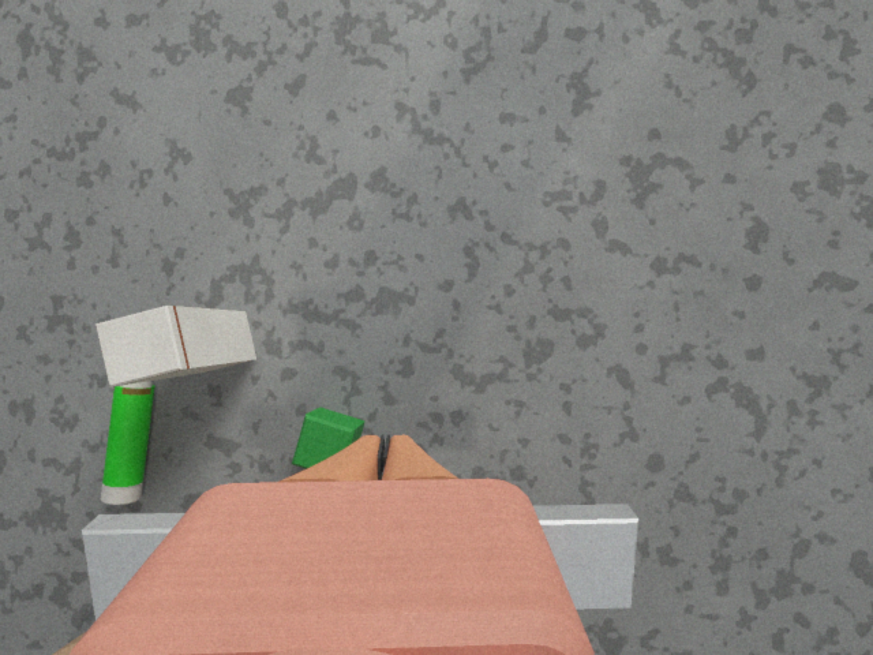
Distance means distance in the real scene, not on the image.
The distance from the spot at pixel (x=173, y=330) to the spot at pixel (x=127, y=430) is 91 mm.
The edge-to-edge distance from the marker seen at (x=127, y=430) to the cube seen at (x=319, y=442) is 85 mm.
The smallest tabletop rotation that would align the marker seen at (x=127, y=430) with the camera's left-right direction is 83 deg.
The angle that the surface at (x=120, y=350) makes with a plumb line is 90 deg.
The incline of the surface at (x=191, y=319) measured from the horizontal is 90 deg.
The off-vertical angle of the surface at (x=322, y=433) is 90 deg.
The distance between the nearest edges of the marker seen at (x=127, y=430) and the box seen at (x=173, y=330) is 20 mm.
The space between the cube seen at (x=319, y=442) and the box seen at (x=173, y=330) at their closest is 43 mm.
